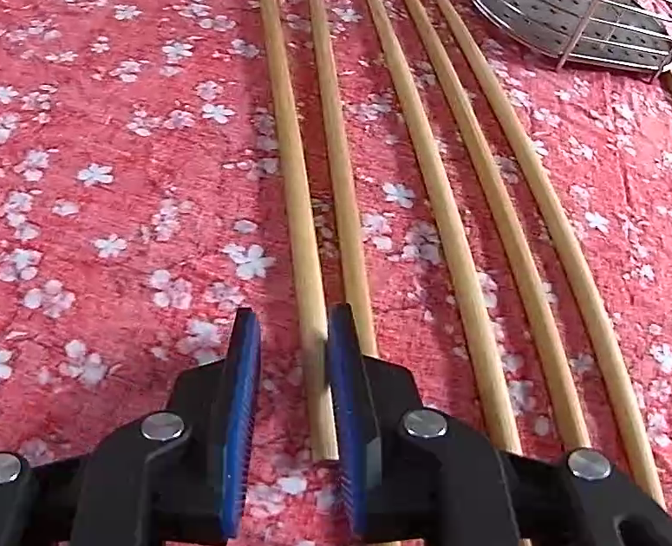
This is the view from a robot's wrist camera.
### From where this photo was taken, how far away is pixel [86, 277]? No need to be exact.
13 cm.

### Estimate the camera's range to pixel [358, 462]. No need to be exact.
8 cm.

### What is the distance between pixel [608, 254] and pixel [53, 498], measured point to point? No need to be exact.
18 cm.

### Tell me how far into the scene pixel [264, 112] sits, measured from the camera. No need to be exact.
17 cm.

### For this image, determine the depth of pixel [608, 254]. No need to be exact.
17 cm.

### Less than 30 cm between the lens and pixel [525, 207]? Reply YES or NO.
YES.

